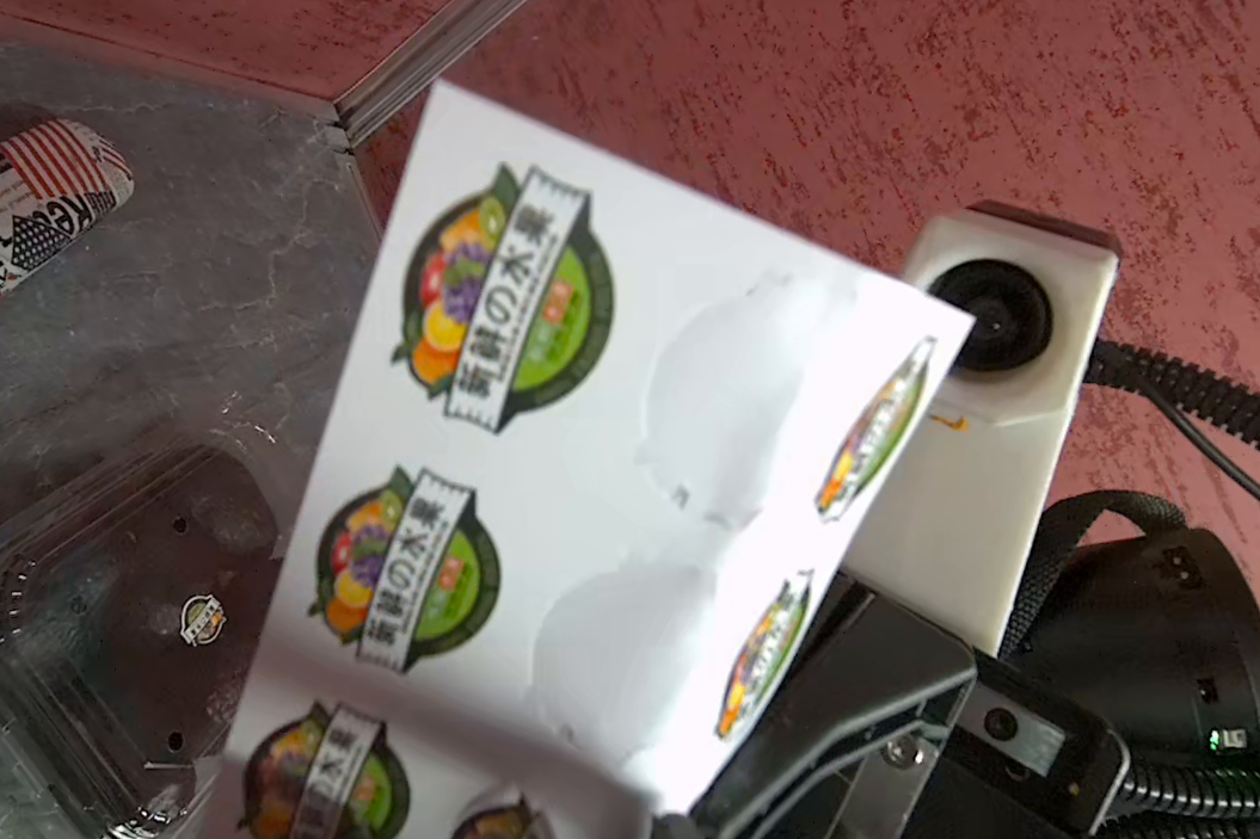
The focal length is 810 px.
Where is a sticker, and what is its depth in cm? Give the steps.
Position in the image: (511, 271)
Endpoints: (415, 379), (590, 233)
Size in pixels = sqrt((590 - 415)**2 + (379 - 233)**2) = 228 px
Physical size ~ 2.2 cm
Depth = focal length * physical size / size in pixels = 810 * 2.2 / 228 = 7.8 cm
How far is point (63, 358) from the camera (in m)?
0.477
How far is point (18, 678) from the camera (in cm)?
32.4
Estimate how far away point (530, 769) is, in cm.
8.8
